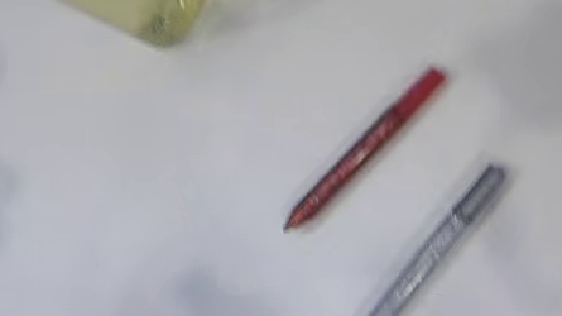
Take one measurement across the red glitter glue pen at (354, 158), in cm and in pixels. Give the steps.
Real size ≈ 13.0 cm
Opposite edges: (285, 228), (441, 72)
Size in pixels = √((441 − 285)² + (228 − 72)²) = 221 px
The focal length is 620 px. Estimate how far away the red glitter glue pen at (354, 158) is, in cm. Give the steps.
Distance = focal length × real size ÷ size in pixels = 620 × 13.0 ÷ 221 = 36.5 cm
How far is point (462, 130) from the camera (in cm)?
35.2
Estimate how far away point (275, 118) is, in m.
0.395
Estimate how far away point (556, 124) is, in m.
0.335
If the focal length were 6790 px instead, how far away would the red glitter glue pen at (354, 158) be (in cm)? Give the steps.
Distance = focal length × real size ÷ size in pixels = 6790 × 13.0 ÷ 221 = 399.4 cm
